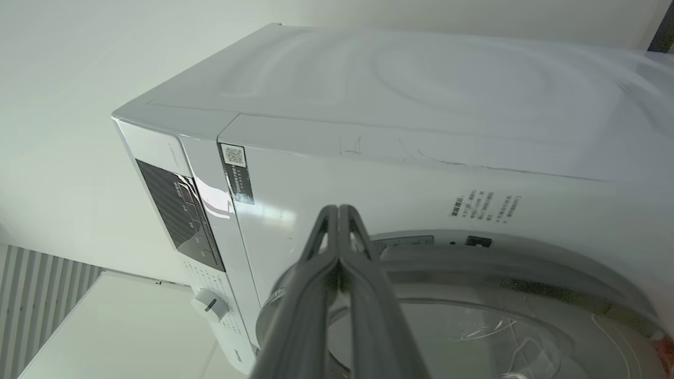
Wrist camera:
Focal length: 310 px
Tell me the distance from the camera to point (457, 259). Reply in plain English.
The depth at point (457, 259) is 0.245 metres.

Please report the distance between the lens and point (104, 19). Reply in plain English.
The camera sees point (104, 19) at a depth of 0.811 metres.

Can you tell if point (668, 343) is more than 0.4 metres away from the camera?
No

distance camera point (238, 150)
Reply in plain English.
In camera coordinates, point (238, 150) has a depth of 0.261 metres.

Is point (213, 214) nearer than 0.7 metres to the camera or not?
Yes

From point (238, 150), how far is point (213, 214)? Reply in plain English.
The distance separating point (238, 150) and point (213, 214) is roughly 0.099 metres.

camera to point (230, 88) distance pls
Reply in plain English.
The picture puts point (230, 88) at a depth of 0.352 metres.

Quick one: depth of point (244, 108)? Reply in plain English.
In camera coordinates, point (244, 108) has a depth of 0.312 metres.

